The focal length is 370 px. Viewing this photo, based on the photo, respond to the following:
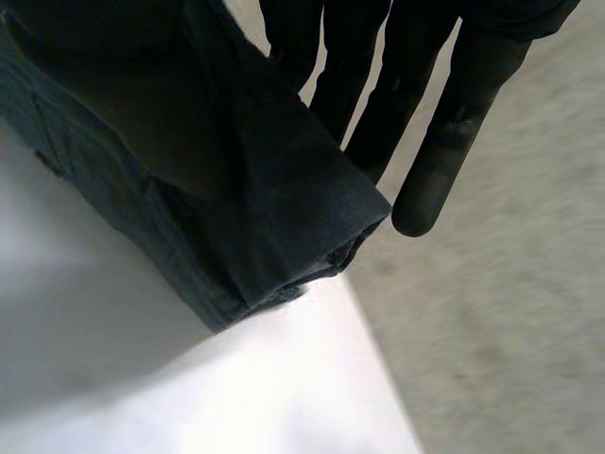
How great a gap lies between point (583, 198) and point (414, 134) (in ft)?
0.868

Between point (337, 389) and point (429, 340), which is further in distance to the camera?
point (429, 340)

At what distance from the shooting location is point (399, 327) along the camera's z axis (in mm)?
635

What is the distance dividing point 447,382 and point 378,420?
0.489 feet

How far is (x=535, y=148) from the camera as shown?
1.822 ft

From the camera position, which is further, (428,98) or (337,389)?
(428,98)

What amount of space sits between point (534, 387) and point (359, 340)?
0.262 metres

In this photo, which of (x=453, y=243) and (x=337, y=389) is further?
(x=453, y=243)

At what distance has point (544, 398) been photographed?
53.7cm

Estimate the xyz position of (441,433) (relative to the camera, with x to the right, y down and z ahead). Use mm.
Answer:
(231, 339, 596)

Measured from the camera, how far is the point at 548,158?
0.547m

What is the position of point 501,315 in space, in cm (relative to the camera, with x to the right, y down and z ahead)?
(31.1, 14.1, 56.9)

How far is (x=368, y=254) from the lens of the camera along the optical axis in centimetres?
66.6

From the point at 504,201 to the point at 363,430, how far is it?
393 millimetres

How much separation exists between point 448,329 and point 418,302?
2.46 inches

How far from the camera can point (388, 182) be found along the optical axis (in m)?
0.658

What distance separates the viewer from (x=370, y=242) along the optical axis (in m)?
0.665

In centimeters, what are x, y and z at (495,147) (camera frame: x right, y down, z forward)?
(30.9, -12.1, 58.3)

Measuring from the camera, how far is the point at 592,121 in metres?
0.523

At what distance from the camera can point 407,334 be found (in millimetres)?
629

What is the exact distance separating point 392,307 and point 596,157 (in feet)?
1.218
